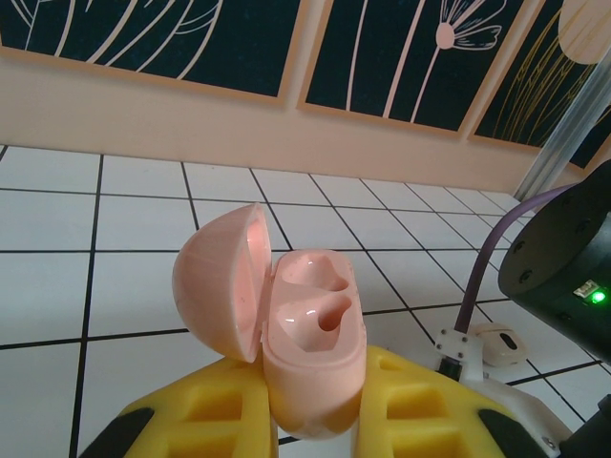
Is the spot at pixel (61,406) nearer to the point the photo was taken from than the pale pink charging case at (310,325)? No.
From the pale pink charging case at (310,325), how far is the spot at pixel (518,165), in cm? 86.6 cm.
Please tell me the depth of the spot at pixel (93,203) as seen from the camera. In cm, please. 39.7 cm.
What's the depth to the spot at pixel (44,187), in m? 0.397 m.
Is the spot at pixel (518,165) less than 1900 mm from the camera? Yes.
